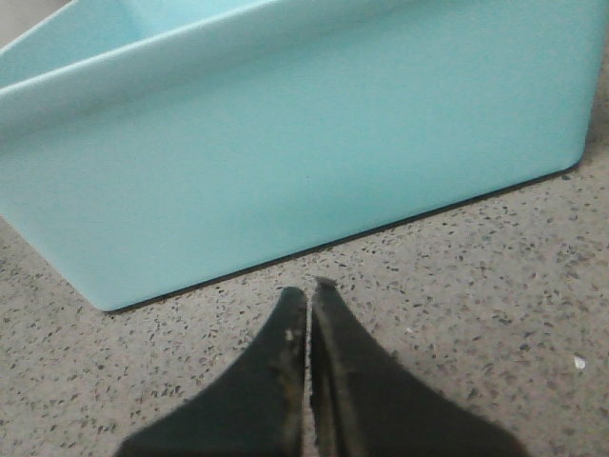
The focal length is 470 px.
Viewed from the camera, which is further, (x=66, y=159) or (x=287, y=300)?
(x=66, y=159)

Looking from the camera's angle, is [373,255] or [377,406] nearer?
[377,406]

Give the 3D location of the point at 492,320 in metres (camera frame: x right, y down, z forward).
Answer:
(0.061, 0.036, 0.153)

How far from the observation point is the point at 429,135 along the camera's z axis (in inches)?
6.66

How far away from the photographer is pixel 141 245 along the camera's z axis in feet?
0.59

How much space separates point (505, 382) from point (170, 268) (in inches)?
4.99

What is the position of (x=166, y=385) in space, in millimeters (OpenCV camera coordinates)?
(-49, 62, 166)

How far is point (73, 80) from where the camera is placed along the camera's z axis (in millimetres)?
140

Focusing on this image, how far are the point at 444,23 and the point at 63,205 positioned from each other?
14.1 centimetres

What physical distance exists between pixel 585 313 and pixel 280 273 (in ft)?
0.36

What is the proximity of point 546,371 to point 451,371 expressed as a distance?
1.03 inches

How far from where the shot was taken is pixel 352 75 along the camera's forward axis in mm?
151

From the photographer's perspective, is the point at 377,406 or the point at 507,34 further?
the point at 507,34

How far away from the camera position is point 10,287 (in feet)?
0.78

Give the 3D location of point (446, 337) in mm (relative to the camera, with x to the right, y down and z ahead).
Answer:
(46, 41, 153)

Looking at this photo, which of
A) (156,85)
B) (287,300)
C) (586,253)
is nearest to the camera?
(287,300)

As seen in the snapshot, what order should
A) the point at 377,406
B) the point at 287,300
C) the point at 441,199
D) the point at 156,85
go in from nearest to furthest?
1. the point at 377,406
2. the point at 287,300
3. the point at 156,85
4. the point at 441,199

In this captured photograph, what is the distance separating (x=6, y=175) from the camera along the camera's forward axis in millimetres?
156

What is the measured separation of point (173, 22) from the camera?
412 mm

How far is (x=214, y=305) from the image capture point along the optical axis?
0.19 metres

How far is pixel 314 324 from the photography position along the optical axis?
3.86 inches

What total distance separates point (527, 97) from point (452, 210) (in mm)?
53
